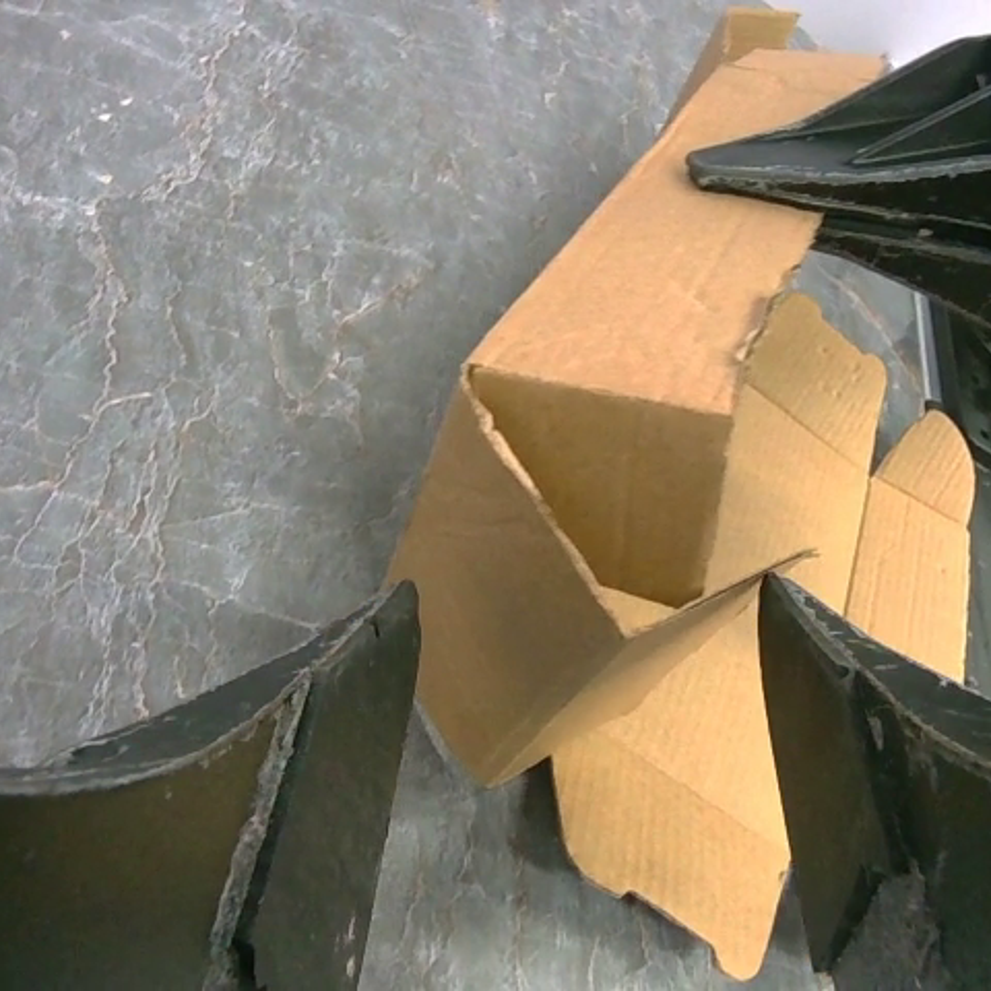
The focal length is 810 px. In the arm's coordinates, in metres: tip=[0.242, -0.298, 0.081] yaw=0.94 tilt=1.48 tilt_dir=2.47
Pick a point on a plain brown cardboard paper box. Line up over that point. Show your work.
Plain brown cardboard paper box: at (657, 434)
Where the gripper would land: (586, 603)
Gap right in the picture ≈ -0.003 m
Gap up in the picture ≈ 0.015 m
Picture right, in the arm's axes = (cos(yaw), sin(yaw)) = (cos(0.94), sin(0.94)) = (0.590, 0.808)
Picture up, in the arm's axes = (-sin(yaw), cos(yaw)) = (-0.808, 0.590)
Move = gap right * picture right + gap up * picture up = -0.003 * (0.590, 0.808) + 0.015 * (-0.808, 0.590) = (-0.014, 0.006) m
Goal = tip + move = (0.242, -0.298) + (-0.014, 0.006) = (0.228, -0.292) m
Distance to move = sqrt((-0.014)^2 + 0.006^2) = 0.015 m
Lined up before moving (within 0.02 m)? 0.015 < 0.02, so yes
